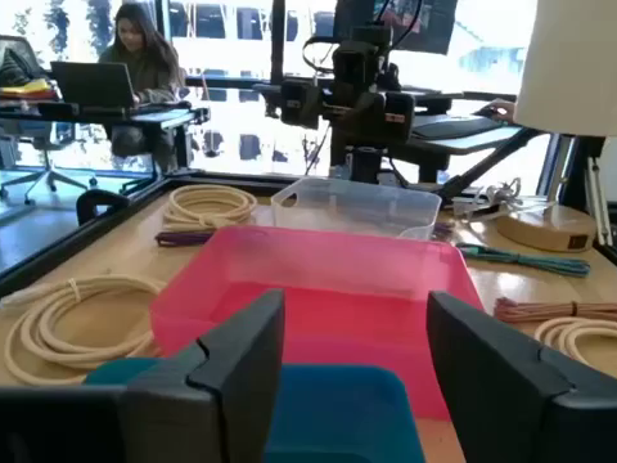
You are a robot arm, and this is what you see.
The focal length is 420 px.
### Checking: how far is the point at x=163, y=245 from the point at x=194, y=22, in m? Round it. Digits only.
3.21

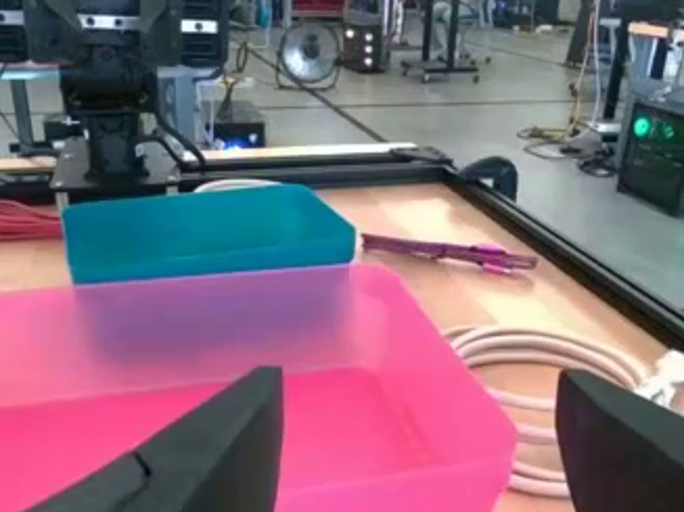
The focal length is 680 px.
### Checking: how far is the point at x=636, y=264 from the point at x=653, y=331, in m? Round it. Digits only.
2.49

